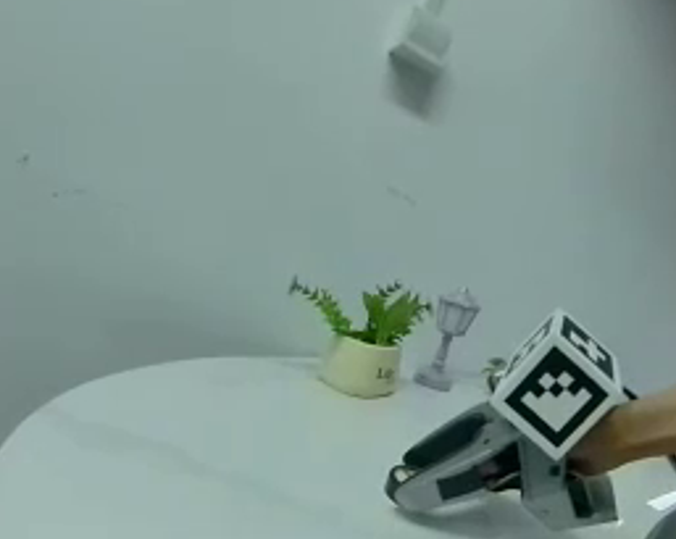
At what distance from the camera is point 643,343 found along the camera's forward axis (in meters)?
1.179

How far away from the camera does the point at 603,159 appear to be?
0.942 meters

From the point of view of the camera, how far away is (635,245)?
1061mm

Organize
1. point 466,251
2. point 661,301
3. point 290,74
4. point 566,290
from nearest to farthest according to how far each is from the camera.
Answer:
point 290,74, point 466,251, point 566,290, point 661,301

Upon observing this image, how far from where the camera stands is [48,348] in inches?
21.64

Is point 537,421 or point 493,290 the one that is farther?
point 493,290

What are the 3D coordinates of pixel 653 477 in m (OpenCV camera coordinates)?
(0.535, 0.326, 0.477)

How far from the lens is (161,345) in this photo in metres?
0.614

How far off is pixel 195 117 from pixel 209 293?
26.8 centimetres

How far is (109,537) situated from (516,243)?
896 millimetres

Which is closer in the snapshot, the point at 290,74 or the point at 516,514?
the point at 516,514

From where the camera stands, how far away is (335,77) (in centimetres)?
67.0

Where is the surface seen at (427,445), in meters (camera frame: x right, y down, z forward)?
(0.082, 0.163, 0.337)

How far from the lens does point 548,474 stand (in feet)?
0.748

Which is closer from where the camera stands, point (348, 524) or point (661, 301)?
point (348, 524)

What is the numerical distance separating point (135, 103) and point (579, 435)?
673 millimetres

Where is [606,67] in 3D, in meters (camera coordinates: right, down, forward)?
(0.668, -0.576, 0.902)

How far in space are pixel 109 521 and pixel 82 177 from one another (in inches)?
19.76

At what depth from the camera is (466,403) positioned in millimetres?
649

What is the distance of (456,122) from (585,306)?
25.50 inches

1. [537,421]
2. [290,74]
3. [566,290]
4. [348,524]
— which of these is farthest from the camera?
[566,290]

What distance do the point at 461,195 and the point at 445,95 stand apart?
0.640 ft

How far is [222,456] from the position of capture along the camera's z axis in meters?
0.319
